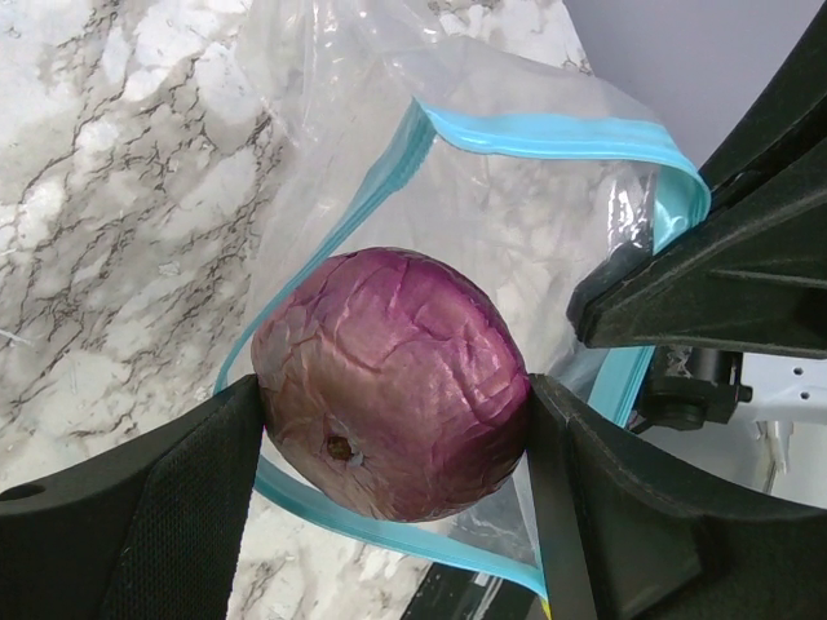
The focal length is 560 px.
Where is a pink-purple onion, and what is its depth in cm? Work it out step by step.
Position in the image: (384, 354)
Opposite edges: (297, 289), (496, 488)
Size in the image = sqrt((496 - 297)^2 + (488 - 289)^2) = 281 px
Real size: about 6.4 cm
Depth = focal length * real size / size in the image = 560 * 6.4 / 281 = 12.8 cm
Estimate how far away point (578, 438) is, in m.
0.098
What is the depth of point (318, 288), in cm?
12.7
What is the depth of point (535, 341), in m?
0.506
